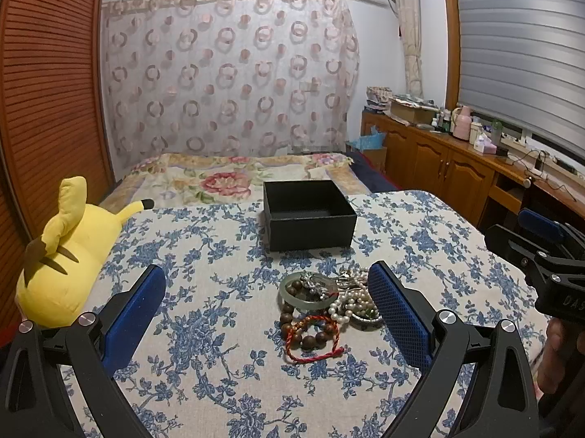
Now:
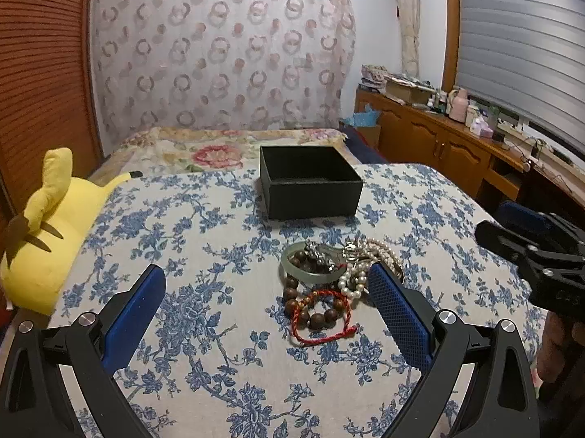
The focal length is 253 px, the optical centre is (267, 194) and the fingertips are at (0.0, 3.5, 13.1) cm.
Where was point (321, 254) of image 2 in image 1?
[315, 284]
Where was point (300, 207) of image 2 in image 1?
[298, 240]
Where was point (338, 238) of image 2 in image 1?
[334, 267]
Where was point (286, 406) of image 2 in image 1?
[278, 414]
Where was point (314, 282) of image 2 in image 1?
[308, 309]
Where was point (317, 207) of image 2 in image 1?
[314, 239]
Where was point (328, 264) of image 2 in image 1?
[320, 293]
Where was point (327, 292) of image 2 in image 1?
[320, 317]
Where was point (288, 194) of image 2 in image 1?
[287, 229]
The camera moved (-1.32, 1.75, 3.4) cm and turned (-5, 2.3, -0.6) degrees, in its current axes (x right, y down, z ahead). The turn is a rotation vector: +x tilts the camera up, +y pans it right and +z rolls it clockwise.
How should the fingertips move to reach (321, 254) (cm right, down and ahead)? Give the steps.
Same point in image 1: (315, 284)
Lens distortion: small
Without the rotation = (315, 284) rotated by (5, -2.3, 0.6) degrees = (303, 260)
Disparity in x = 303 − 321 = -18 px
Pixels from centre = 303 − 267 = 36 px
Depth = (focal length × move right − pixels from centre × move ahead) / disparity = (253 × (-1.32) − 36 × 3.4) / (-18) = (-333.96 − 122.4) / (-18) = -456.36 / (-18) = 25.4 cm
Right of the camera ≈ 5.6 cm
Down from the camera ≈ 6.2 cm
From the fingertips = (right, down, depth) − fingertips = (5.6, 6.2, 25.4) − (0.0, 3.5, 13.1) = (5.6, 2.7, 12.3) cm
Between the fingers? no
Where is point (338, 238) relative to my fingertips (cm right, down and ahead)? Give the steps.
Same point in image 1: (334, 267)
Lens distortion: small
Without the rotation = (334, 267) rotated by (5, -2.3, 0.6) degrees = (321, 244)
Disparity in x = 321 − 338 = -17 px
Pixels from centre = 321 − 267 = 54 px
Depth = (focal length × move right − pixels from centre × move ahead) / disparity = (253 × (-1.32) − 54 × 3.4) / (-17) = (-333.96 − 183.6) / (-17) = -517.56 / (-17) = 30.4 cm
Right of the camera ≈ 9.0 cm
Down from the camera ≈ 5.5 cm
From the fingertips = (right, down, depth) − fingertips = (9.0, 5.5, 30.4) − (0.0, 3.5, 13.1) = (9.0, 2.0, 17.3) cm
Between the fingers? no
